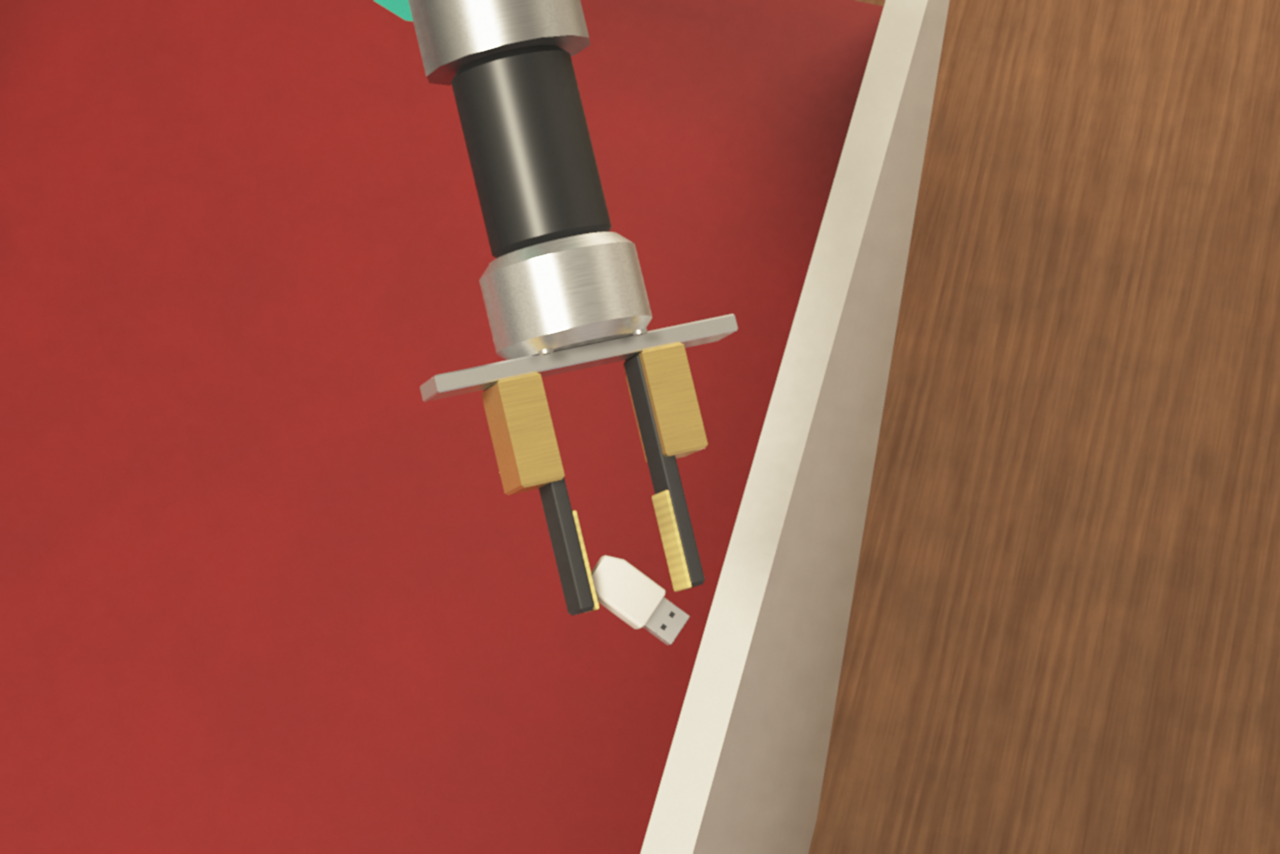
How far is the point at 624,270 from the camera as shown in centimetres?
107.5

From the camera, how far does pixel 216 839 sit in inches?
55.90

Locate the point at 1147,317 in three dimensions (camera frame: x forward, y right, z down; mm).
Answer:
(2794, 449, -97)

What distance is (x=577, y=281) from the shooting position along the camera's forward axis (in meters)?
1.065

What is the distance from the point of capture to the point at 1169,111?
2.947 meters

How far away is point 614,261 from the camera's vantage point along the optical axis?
3.518 ft

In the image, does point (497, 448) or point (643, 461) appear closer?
point (497, 448)

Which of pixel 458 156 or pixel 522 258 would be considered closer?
pixel 522 258

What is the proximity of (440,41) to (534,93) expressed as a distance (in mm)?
37

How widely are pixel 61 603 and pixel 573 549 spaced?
494mm

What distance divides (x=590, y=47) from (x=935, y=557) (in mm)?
991

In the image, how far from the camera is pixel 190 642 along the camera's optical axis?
1483mm

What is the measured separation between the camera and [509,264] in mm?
1070

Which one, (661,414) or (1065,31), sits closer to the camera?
(661,414)

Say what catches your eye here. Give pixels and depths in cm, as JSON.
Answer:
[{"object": "plug", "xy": [636, 599], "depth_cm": 107.9}]

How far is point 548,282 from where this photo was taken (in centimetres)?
106.4

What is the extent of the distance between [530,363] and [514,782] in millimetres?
415

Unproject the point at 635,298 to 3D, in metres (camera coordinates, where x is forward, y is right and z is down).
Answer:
(1.076, -0.002, -0.044)
